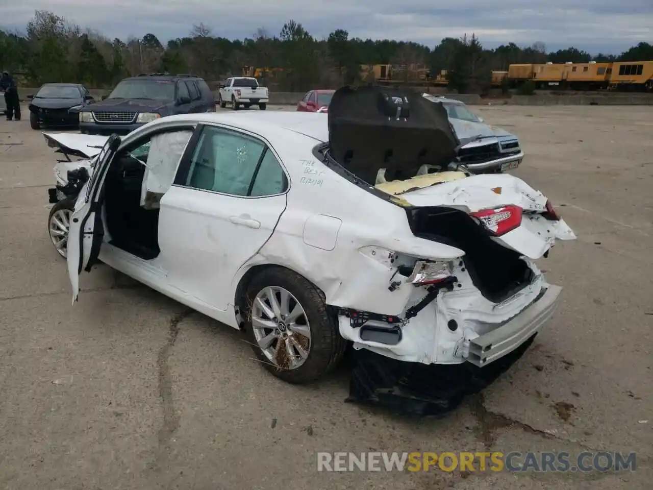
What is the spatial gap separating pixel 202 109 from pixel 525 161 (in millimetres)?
7934

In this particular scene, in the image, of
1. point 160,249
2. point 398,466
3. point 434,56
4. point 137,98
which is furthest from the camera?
point 434,56

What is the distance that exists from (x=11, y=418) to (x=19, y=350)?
34.3 inches

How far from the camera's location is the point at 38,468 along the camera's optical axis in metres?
2.89

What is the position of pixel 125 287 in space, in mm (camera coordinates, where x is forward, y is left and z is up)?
(5250, 1890, -396)

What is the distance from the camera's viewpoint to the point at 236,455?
302 cm

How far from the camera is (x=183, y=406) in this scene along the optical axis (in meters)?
3.43

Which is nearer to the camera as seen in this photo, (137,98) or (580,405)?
(580,405)

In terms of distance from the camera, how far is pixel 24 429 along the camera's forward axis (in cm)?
317

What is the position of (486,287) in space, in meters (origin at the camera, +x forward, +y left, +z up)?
(3.44, -0.99, -0.26)

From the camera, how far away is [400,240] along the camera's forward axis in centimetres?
299

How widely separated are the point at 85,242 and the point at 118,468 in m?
1.93

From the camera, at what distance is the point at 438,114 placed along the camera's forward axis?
427cm

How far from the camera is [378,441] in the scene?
3.16 m

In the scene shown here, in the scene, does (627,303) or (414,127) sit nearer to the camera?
(414,127)

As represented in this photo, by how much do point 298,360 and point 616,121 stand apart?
87.4 feet

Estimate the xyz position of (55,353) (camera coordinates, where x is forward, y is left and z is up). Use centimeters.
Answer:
(400, 195, -78)

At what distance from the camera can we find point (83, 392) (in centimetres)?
354

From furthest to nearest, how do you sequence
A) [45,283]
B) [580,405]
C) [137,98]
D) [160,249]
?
[137,98] → [45,283] → [160,249] → [580,405]

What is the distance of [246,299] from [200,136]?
51.0 inches

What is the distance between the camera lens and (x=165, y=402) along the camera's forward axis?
3465 millimetres

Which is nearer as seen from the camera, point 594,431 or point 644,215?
point 594,431

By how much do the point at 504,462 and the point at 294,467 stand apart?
3.73 ft
